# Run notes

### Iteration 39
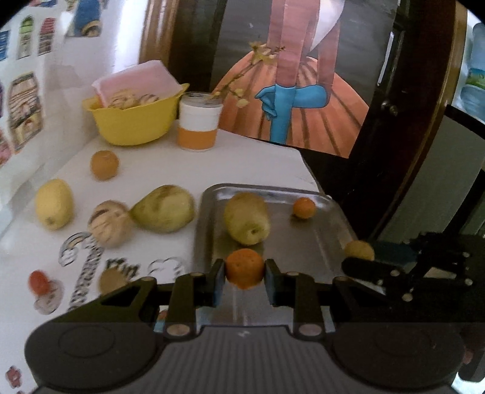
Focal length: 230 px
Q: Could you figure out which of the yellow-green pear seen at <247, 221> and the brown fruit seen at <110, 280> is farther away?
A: The yellow-green pear
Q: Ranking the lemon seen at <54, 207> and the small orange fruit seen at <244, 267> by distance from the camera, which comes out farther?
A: The lemon
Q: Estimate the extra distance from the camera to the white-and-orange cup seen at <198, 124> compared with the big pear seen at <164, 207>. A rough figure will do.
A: 165 mm
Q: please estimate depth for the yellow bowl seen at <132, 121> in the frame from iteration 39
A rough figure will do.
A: 329 mm

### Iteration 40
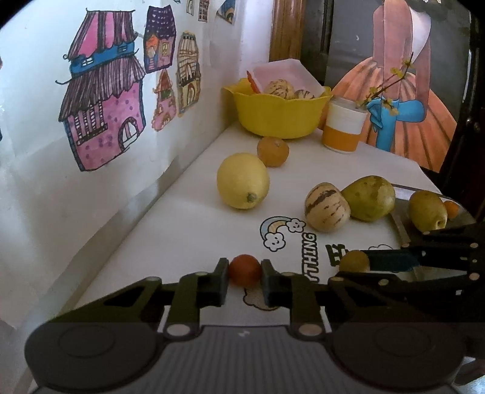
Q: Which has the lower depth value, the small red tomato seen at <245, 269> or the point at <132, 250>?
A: The small red tomato seen at <245, 269>

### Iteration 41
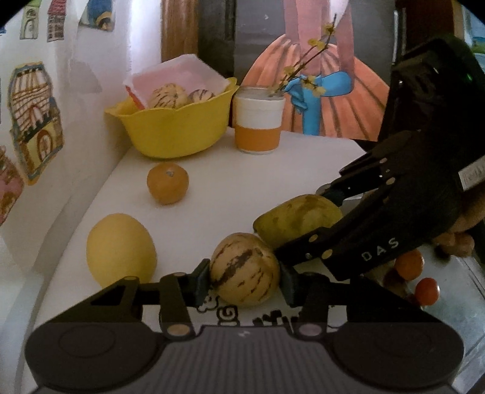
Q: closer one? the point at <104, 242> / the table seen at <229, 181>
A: The point at <104, 242>

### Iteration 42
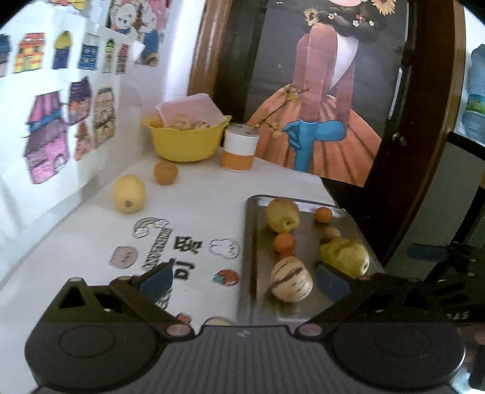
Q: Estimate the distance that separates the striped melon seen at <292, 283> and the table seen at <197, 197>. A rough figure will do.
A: 246 mm
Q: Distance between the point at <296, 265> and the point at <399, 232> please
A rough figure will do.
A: 825 mm
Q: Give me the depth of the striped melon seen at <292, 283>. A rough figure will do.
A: 211 mm

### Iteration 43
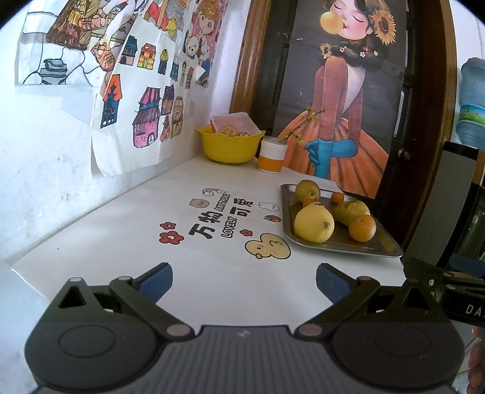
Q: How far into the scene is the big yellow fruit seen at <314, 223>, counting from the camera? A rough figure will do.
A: 283 mm
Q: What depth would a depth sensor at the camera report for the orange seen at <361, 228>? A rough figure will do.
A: 323 mm

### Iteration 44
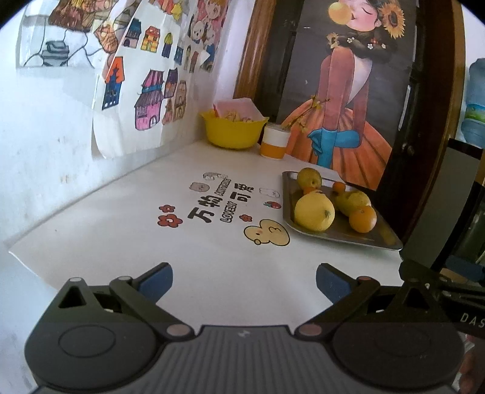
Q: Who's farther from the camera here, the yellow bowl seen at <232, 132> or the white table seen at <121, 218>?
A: The yellow bowl
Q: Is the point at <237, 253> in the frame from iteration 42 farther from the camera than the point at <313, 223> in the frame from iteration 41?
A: Yes
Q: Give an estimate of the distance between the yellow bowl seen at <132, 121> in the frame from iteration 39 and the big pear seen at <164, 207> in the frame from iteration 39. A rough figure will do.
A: 215 mm
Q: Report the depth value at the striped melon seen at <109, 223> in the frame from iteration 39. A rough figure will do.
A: 189 mm
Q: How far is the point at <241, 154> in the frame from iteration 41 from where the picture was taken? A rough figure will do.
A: 356 mm
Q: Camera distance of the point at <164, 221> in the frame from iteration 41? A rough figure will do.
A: 219 mm
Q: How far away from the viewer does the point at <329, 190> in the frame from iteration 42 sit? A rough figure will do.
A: 940 mm
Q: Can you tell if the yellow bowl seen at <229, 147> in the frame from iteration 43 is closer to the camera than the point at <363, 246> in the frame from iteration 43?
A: No
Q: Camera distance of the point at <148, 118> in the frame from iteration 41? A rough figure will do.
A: 250 mm
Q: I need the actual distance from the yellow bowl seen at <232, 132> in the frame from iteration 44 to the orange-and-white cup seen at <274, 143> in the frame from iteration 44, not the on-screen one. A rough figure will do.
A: 130 mm
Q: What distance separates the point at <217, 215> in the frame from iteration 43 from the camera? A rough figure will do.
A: 347 mm
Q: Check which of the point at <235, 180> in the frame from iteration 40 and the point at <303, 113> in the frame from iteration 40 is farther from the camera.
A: The point at <303, 113> in the frame from iteration 40
